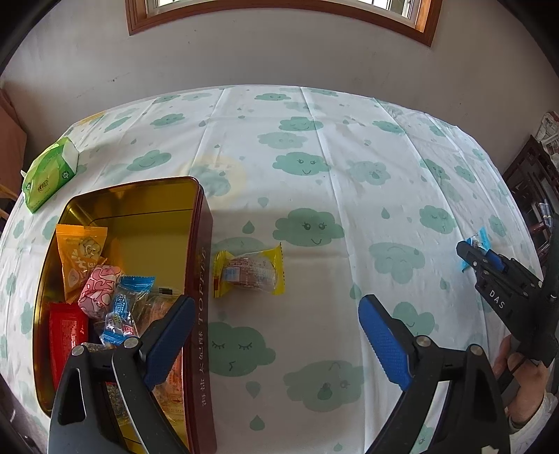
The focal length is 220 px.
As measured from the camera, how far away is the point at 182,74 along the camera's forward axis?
2.613ft

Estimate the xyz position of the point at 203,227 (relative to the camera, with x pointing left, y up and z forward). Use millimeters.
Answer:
(60, 8, 166)

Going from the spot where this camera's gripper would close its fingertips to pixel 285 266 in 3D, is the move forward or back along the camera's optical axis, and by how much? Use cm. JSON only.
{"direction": "forward", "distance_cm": 5.5}

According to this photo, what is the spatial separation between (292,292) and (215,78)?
3.725 feet

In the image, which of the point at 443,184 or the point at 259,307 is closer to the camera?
the point at 259,307

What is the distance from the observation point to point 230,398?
0.13m

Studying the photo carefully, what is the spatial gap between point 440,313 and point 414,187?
0.17 m

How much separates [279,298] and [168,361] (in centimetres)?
11.1

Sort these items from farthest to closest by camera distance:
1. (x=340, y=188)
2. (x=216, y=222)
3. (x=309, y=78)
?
1. (x=309, y=78)
2. (x=340, y=188)
3. (x=216, y=222)

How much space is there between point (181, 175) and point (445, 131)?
0.60m

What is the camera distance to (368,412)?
0.12 metres

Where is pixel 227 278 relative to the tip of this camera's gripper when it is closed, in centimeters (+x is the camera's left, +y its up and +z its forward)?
(3.7, 0.4, 2.5)

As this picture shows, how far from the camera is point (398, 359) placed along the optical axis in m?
0.06

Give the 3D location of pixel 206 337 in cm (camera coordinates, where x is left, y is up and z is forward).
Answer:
(5.5, -7.7, 14.7)

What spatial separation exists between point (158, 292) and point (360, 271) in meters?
0.18

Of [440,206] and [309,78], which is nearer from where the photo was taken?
[440,206]

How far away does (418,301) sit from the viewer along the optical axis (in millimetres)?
172

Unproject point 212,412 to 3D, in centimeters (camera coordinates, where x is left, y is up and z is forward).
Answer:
(5.1, -13.6, 12.0)

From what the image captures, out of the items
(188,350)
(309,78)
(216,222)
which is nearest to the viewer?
(188,350)

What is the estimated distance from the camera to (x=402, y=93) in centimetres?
85.8

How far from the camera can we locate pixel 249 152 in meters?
0.26

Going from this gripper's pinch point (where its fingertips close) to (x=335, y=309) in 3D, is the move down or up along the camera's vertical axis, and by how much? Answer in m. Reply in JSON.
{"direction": "down", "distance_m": 0.025}

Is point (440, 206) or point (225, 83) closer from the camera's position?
point (440, 206)

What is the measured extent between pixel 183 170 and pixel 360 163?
23.0 cm

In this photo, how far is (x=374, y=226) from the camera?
21.3 centimetres

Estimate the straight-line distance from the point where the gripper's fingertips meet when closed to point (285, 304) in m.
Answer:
0.04

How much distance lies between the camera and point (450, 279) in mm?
183
